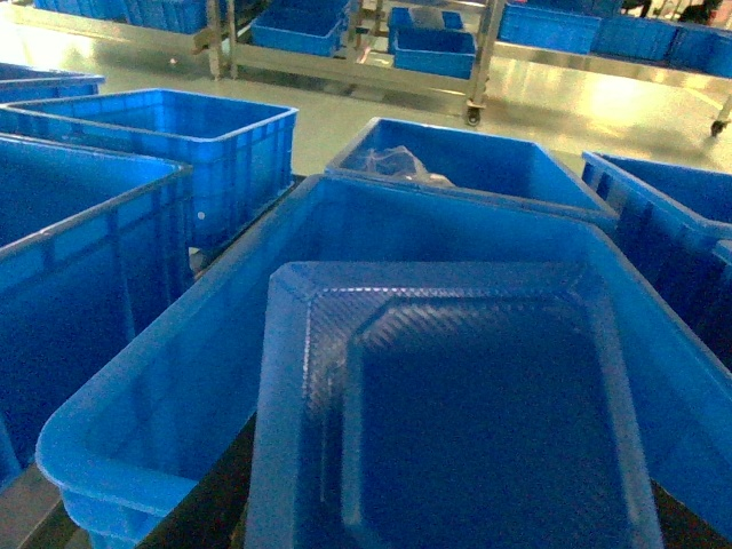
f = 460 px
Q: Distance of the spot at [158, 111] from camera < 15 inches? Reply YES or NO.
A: NO
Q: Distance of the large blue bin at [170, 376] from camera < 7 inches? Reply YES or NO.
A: NO
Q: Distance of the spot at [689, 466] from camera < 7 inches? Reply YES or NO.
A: NO
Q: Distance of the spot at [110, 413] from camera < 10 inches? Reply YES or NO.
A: YES
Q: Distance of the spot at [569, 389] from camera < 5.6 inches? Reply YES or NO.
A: YES
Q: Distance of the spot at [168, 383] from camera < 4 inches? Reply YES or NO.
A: NO
